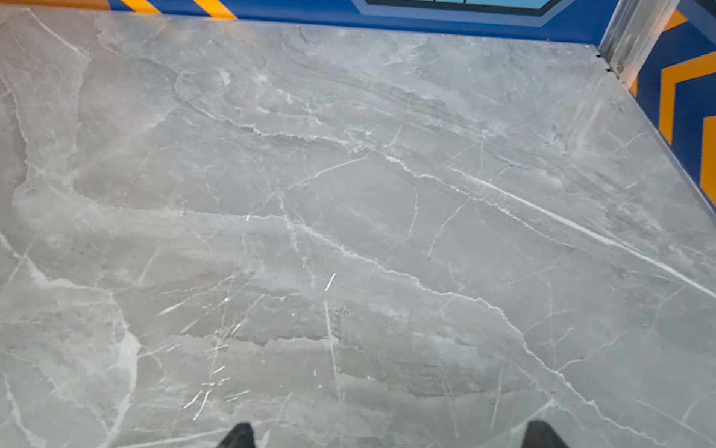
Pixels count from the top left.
Query: Is the surface at (343,230) farther from the camera than the surface at (77,82)? Yes or no?
Result: No.
Query: Is the surface at (378,272) farther from the camera than the surface at (365,49)? Yes or no?
Result: No.
Query: Is the surface at (299,269) farther from the camera than the surface at (558,427)? Yes or no?
Result: Yes.
Query: please estimate depth for the surface at (97,378)
No need to be exact.
Result: About 8 inches.
Query: What distance is there between the surface at (77,82) and the surface at (378,272)? No need to be exact.
Result: About 12 inches.
